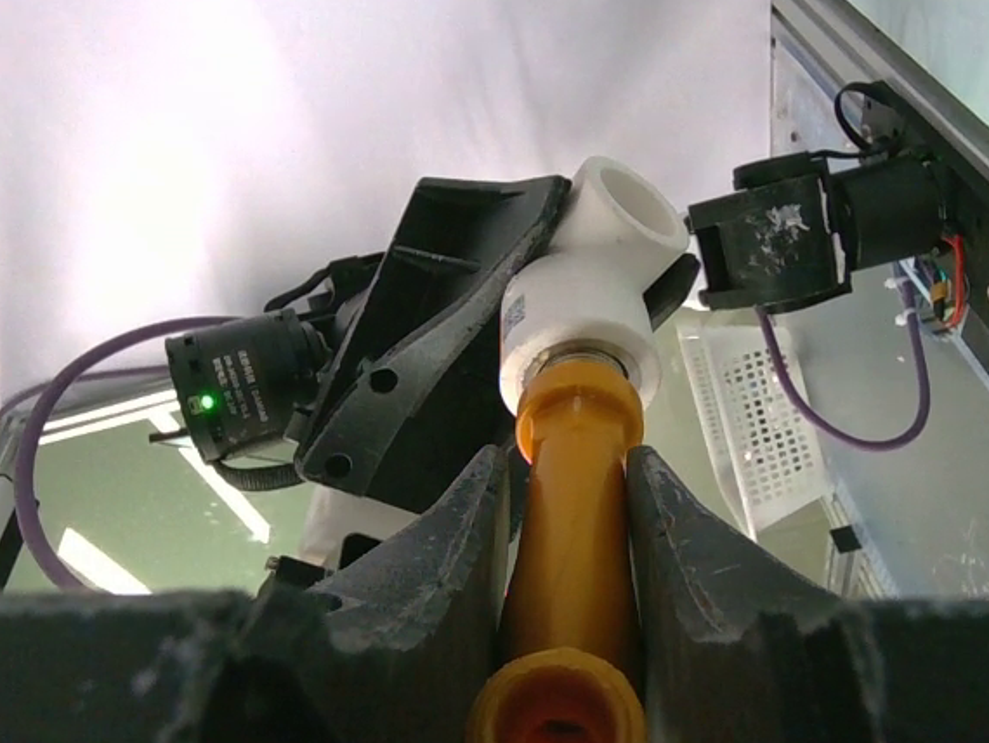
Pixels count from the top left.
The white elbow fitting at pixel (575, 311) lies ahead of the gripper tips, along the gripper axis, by 0.029 m.
